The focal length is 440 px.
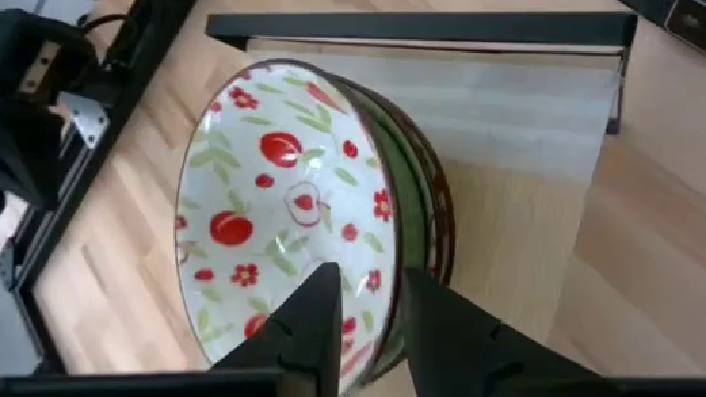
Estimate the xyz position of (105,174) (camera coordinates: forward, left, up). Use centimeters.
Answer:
(57.5, 33.4, 3.3)

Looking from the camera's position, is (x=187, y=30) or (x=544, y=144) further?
(x=187, y=30)

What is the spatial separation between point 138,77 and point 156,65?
0.026m

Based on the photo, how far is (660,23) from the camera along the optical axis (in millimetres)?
291

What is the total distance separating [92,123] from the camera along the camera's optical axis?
541 millimetres

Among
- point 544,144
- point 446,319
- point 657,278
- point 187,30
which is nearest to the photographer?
point 446,319

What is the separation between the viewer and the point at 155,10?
1.613 ft

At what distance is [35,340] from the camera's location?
60.1 centimetres

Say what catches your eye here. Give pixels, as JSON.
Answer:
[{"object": "top bowl", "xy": [283, 218]}]

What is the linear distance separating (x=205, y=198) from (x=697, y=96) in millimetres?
307

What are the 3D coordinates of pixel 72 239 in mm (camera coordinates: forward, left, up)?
(602, 399, -58)

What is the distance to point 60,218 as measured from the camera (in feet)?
1.953

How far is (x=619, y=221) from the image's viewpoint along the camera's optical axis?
30.2 cm

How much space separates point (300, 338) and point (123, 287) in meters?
0.561

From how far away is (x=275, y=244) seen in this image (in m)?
0.201

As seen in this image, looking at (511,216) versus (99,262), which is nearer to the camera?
(511,216)

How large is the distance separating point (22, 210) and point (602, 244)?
0.751 meters

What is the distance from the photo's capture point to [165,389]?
34 mm
